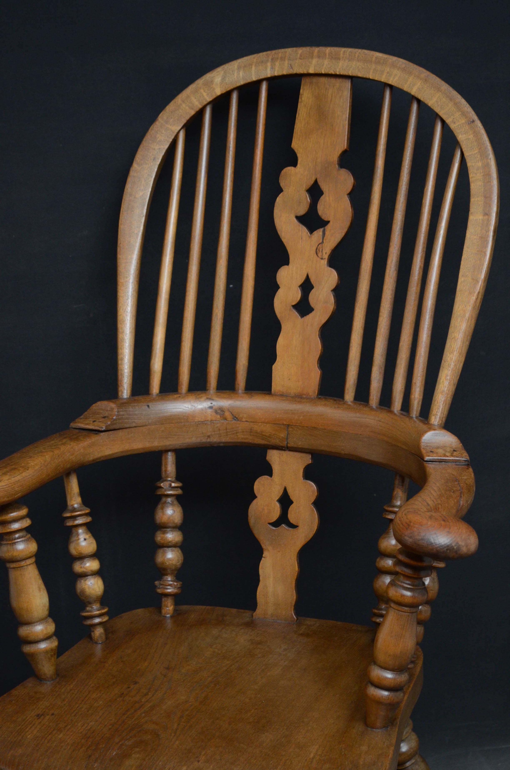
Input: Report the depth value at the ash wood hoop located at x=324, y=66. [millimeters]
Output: 1392 millimeters
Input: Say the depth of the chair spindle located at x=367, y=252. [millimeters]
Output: 1382 millimeters
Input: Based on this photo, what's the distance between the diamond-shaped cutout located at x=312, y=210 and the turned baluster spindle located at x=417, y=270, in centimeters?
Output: 29.2 centimeters
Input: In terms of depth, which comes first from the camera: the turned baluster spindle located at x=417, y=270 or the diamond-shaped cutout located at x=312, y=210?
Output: The turned baluster spindle
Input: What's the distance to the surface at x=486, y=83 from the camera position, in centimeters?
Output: 152.9 centimeters
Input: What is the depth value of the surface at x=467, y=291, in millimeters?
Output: 1296 millimeters
